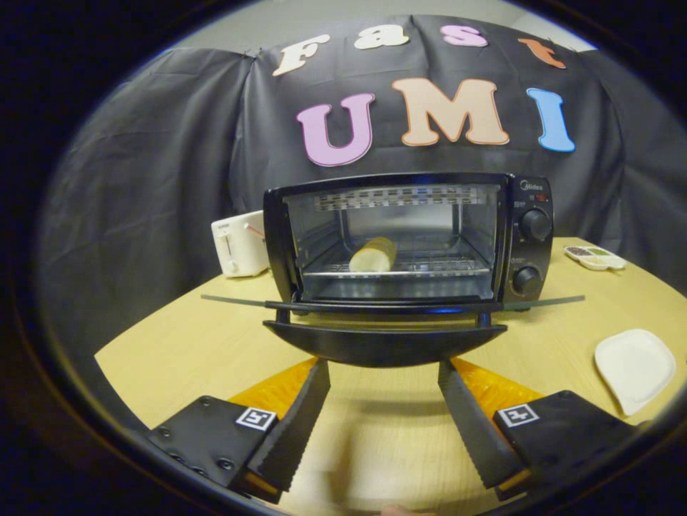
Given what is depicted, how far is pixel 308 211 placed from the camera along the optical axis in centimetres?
32.6

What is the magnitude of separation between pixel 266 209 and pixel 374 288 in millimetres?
175

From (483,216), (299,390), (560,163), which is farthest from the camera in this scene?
(560,163)

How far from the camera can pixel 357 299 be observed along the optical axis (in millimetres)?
290

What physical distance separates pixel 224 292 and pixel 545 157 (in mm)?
995

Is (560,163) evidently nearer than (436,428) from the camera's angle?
No

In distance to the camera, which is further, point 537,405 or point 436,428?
point 436,428

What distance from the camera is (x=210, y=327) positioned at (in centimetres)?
33.5

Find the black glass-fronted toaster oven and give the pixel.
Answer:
(408, 241)

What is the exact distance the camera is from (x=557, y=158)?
1.458 ft

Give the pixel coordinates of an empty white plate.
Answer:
(635, 369)

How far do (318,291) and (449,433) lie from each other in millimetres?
246

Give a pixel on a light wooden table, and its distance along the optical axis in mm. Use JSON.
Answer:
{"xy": [383, 430], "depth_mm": 140}

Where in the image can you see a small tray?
(595, 258)

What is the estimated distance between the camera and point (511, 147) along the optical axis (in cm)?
50.3

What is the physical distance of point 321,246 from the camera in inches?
14.19

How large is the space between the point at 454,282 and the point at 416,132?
0.586 meters

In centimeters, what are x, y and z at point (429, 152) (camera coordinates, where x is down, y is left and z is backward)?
(-37.1, -24.0, -60.6)

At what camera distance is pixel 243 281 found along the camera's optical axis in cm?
51.3

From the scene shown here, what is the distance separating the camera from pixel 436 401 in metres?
0.155

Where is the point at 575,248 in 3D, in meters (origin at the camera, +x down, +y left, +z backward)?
(-0.040, -0.592, -0.382)

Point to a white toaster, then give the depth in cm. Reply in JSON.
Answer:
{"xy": [238, 244], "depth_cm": 50.0}
